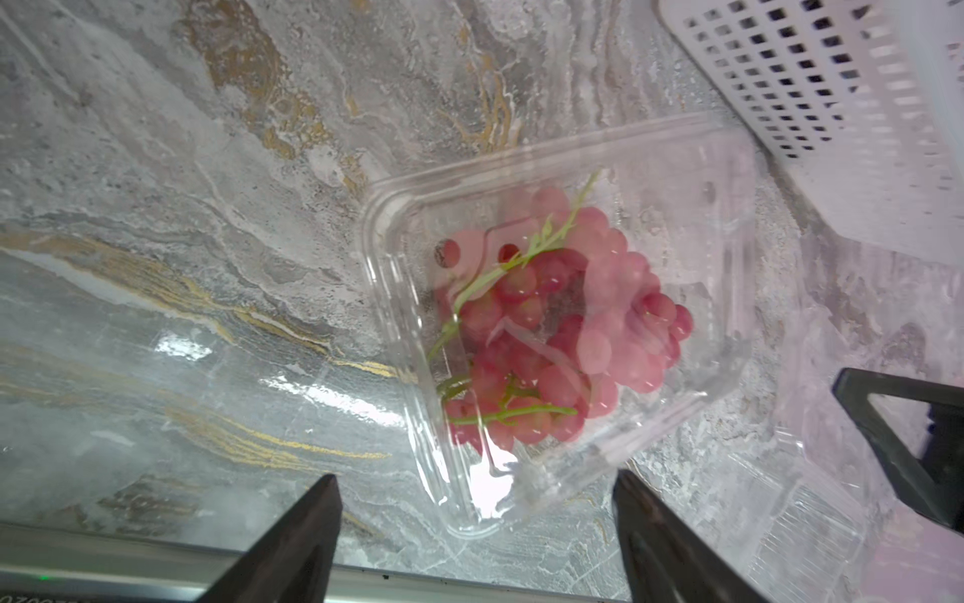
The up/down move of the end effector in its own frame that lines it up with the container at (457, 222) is 1.6 inches up.
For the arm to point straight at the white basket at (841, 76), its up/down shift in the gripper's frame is 4.1 inches up.
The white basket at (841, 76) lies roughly 9.4 inches from the fingertips.
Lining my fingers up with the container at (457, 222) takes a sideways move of 0.4 inches left.
